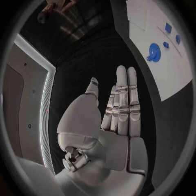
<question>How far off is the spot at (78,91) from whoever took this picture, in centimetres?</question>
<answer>90.2</answer>
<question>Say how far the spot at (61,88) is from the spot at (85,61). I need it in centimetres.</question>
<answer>70.4</answer>
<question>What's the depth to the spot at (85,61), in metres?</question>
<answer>1.001</answer>
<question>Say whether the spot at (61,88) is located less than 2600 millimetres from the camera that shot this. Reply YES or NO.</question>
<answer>YES</answer>
